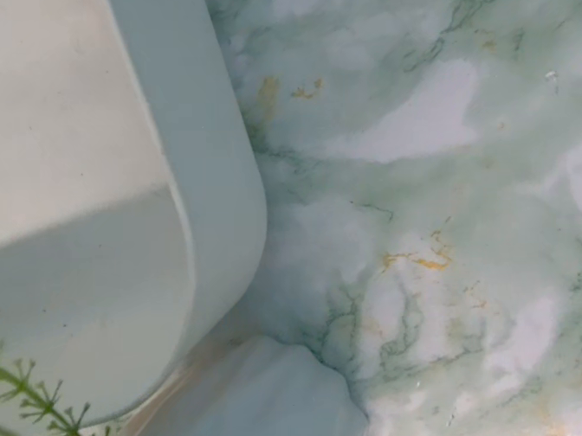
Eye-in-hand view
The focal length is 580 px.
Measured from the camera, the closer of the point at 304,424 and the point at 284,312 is the point at 304,424.
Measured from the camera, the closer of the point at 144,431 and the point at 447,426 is the point at 144,431.
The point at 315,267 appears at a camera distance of twenty-four centimetres.
